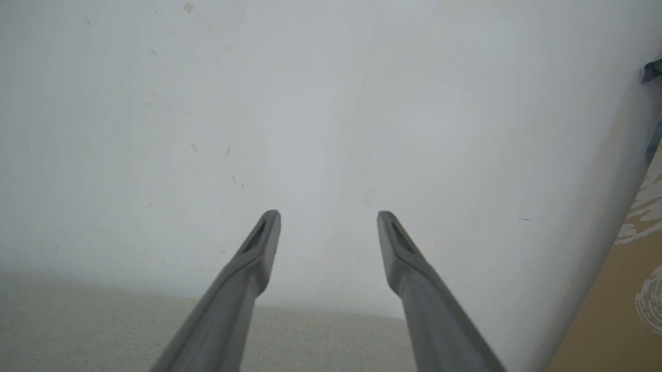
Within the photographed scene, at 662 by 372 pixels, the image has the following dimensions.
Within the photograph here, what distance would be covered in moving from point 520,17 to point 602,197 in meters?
0.453

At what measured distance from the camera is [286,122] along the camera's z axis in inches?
19.07

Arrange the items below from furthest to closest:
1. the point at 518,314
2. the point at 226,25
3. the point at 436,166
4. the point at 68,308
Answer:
the point at 518,314 > the point at 436,166 > the point at 226,25 > the point at 68,308

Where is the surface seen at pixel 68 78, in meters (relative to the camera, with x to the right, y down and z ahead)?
(-0.475, -0.195, 0.436)

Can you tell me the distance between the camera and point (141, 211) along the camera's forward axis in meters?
0.507

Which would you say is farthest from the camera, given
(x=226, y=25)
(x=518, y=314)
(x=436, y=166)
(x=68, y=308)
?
(x=518, y=314)

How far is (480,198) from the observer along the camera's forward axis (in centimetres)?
55.1

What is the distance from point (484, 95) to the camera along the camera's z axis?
0.500 m

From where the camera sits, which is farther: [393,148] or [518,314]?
[518,314]

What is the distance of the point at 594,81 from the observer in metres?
0.502

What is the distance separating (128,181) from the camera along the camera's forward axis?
0.489 meters

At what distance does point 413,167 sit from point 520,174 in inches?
9.44

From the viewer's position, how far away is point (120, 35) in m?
0.429

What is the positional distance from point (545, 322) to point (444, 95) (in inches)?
25.33

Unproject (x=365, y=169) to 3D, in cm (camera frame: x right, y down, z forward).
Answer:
(7.2, -3.2, 52.0)

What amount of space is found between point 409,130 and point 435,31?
0.616ft

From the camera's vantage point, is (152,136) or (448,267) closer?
(152,136)

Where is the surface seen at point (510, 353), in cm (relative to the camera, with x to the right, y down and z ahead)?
(47.7, 44.6, 65.2)

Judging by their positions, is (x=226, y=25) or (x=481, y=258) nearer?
(x=226, y=25)

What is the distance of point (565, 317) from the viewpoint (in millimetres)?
631

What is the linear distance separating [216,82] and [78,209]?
15.32 inches

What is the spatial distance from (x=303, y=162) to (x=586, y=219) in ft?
2.202

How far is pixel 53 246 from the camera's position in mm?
518
